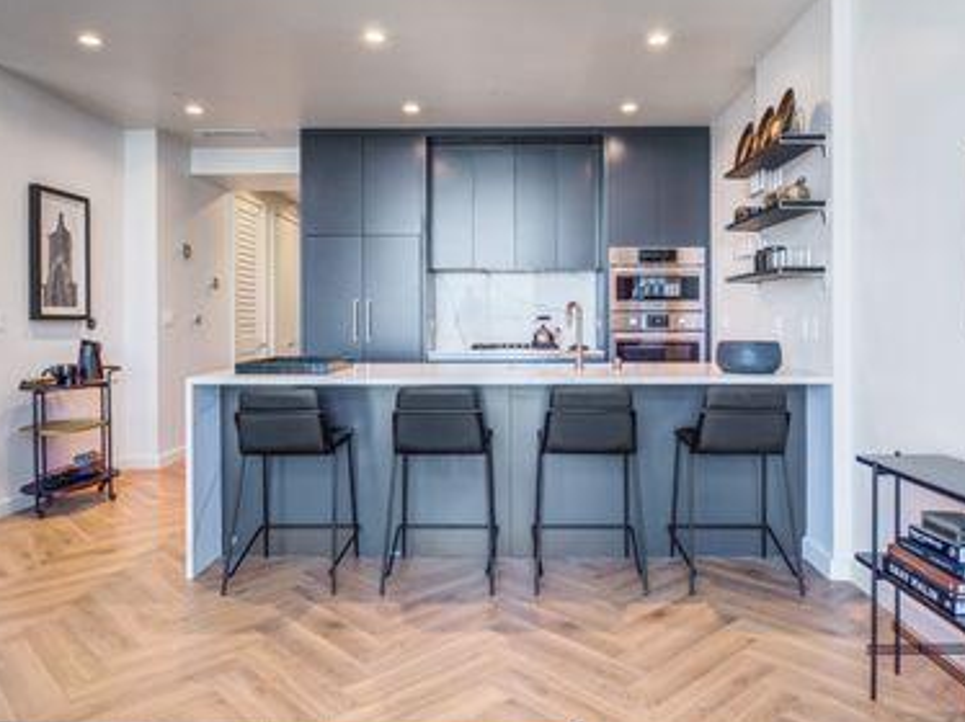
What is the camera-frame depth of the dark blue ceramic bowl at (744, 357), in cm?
329.5
